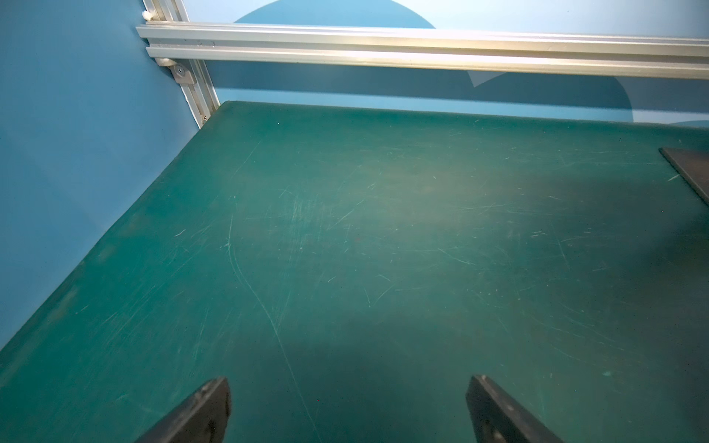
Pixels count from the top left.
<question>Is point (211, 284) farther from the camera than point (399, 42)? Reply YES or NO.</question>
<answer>NO</answer>
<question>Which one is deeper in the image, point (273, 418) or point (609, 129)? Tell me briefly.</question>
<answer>Probably point (609, 129).</answer>
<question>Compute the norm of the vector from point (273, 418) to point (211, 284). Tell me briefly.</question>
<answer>Close to 9.7 centimeters.</answer>
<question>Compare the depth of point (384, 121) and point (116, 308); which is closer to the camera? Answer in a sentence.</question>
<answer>Point (116, 308) is nearer the lens.</answer>
